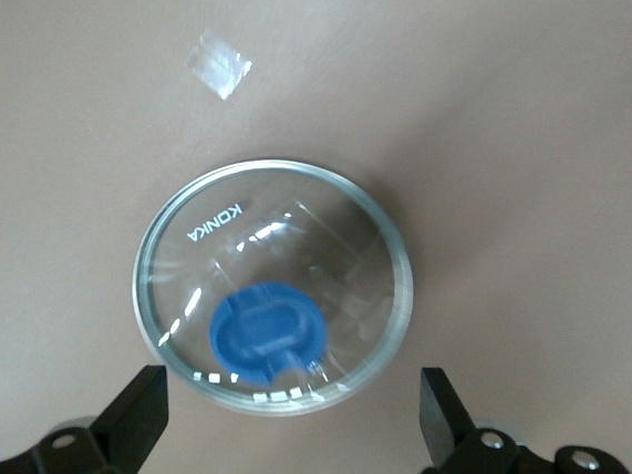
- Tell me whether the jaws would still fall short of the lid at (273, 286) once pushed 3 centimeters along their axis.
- yes
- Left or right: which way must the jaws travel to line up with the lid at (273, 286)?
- left
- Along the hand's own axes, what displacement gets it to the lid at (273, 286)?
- left: 1.5 centimeters, up: 2.1 centimeters, forward: 5.4 centimeters
